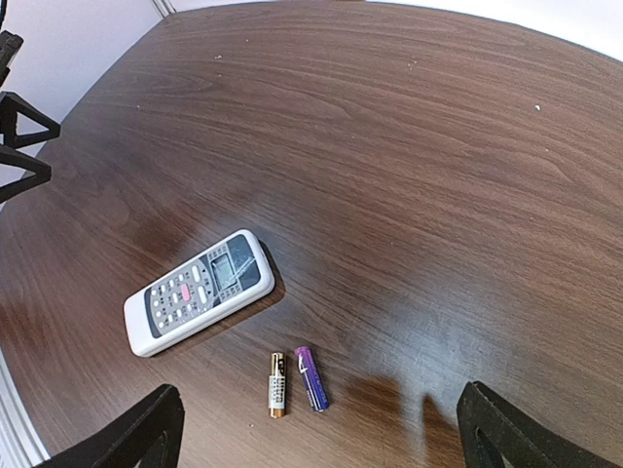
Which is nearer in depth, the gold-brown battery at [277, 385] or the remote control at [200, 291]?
The gold-brown battery.
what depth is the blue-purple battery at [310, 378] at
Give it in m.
Approximately 0.192 m.
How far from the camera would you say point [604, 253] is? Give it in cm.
Approximately 17.9 cm.
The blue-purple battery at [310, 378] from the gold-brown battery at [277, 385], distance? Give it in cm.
Approximately 2.2 cm.
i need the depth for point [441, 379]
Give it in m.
Approximately 0.180 m.
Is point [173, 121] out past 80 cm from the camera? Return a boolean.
False
